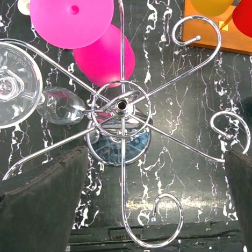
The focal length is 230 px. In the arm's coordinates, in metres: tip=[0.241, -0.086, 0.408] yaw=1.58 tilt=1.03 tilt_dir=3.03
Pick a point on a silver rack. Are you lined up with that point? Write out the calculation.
Silver rack: pixel (121, 106)
Going straight down, the gripper lands at: (125, 156)
Offset right in the picture ≈ -0.021 m
Offset up in the picture ≈ 0.044 m
Picture right, in the arm's axes = (cos(yaw), sin(yaw)) = (cos(1.58), sin(1.58)) = (-0.009, 1.000)
Picture up, in the arm's axes = (-sin(yaw), cos(yaw)) = (-1.000, -0.009)
Move = offset right * picture right + offset up * picture up = -0.021 * (-0.009, 1.000) + 0.044 * (-1.000, -0.009) = (-0.044, -0.021) m
Goal = tip + move = (0.241, -0.086) + (-0.044, -0.021) = (0.197, -0.107) m
Length of the move = sqrt((-0.044)^2 + (-0.021)^2) = 0.049 m
Lined up (within 0.02 m)? 0.049 >= 0.02, so no
